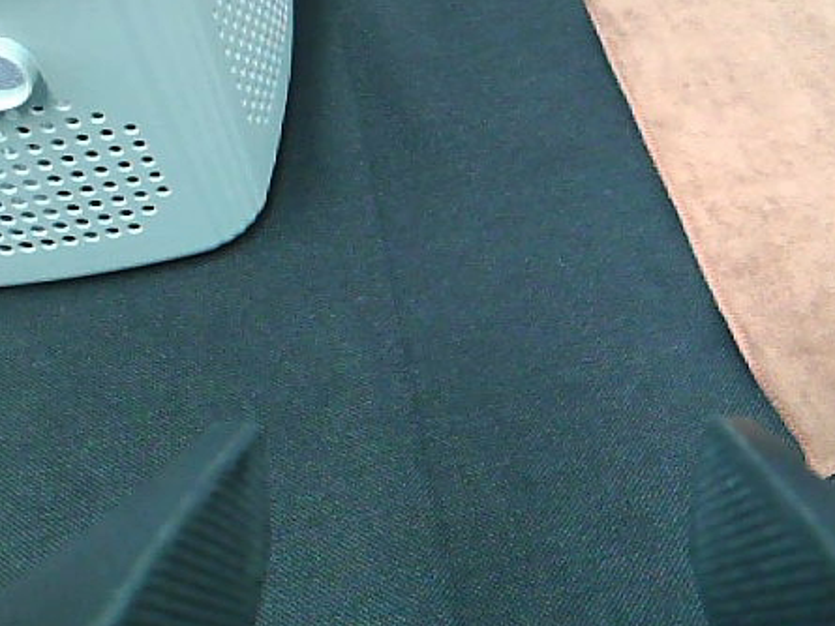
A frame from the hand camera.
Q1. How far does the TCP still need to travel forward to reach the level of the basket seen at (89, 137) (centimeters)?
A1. 29.0 centimetres ahead.

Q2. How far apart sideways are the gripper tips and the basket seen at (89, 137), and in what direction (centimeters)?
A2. 16.2 centimetres to the left.

